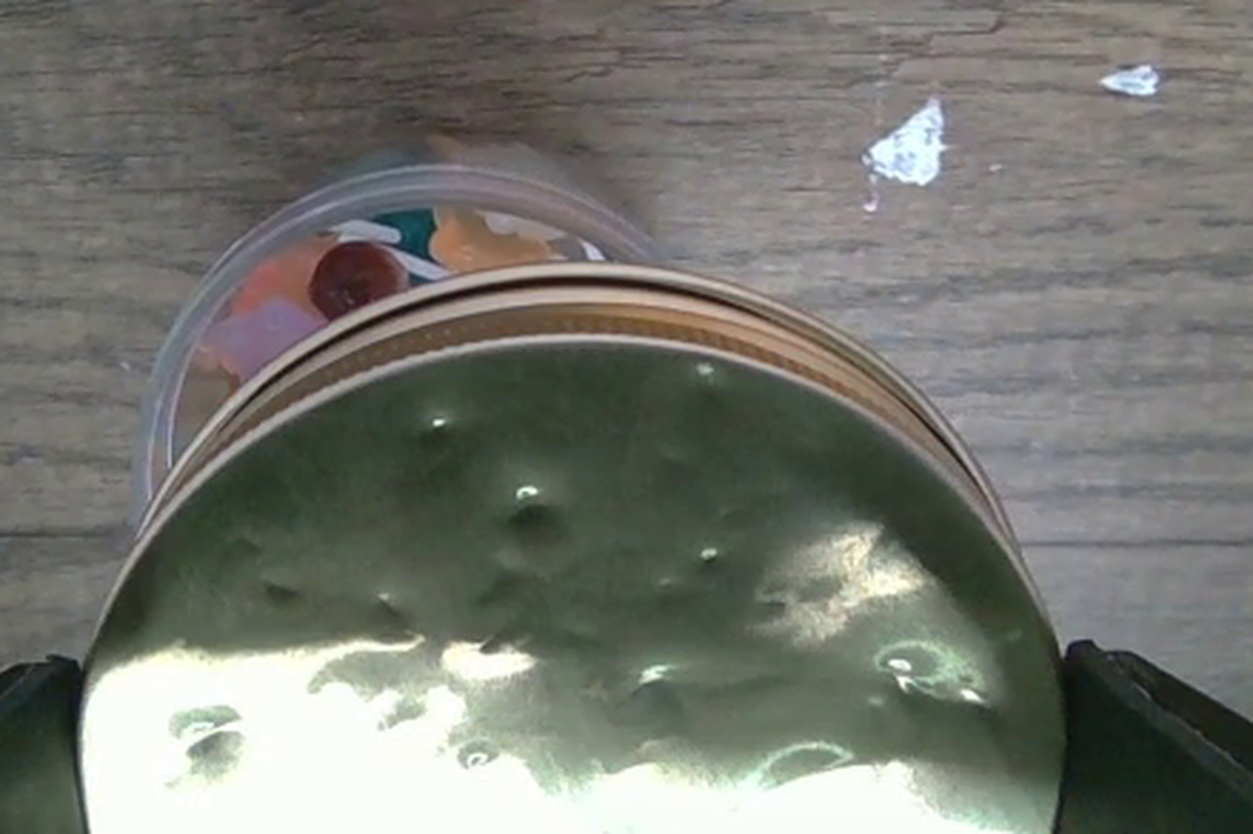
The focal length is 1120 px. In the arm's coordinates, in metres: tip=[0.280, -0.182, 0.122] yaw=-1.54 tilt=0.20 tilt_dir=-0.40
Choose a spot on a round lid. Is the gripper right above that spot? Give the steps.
Round lid: at (597, 655)
Going straight down, the gripper lands at: (575, 723)
Gap right in the image ≈ 0.001 m
Gap up in the image ≈ 0.011 m
Image right, in the arm's axes = (cos(yaw), sin(yaw)) = (cos(-1.54), sin(-1.54)) = (0.031, -1.000)
Image up, in the arm's axes = (-sin(yaw), cos(yaw)) = (1.000, 0.031)
Move = gap right × image right + gap up × image up = 0.001 × (0.031, -1.000) + 0.011 × (1.000, 0.031) = (0.011, -0.001) m
Goal = tip + move = (0.280, -0.182) + (0.011, -0.001) = (0.291, -0.183) m
Distance to move = √(0.011² + (-0.001)²) = 0.011 m
Lined up (within 0.02 m)? 0.011 < 0.02, so yes
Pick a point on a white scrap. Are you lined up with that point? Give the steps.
White scrap: at (1143, 78)
Going straight down, the gripper lands at: (575, 723)
Gap right in the image ≈ 0.114 m
Gap up in the image ≈ 0.048 m
Image right, in the arm's axes = (cos(yaw), sin(yaw)) = (cos(-1.54), sin(-1.54)) = (0.031, -1.000)
Image up, in the arm's axes = (-sin(yaw), cos(yaw)) = (1.000, 0.031)
Move = gap right × image right + gap up × image up = 0.114 × (0.031, -1.000) + 0.048 × (1.000, 0.031) = (0.052, -0.113) m
Goal = tip + move = (0.280, -0.182) + (0.052, -0.113) = (0.332, -0.295) m
Distance to move = √(0.052² + (-0.113)²) = 0.124 m
Lined up (within 0.02 m)? 0.124 ≥ 0.02, so no
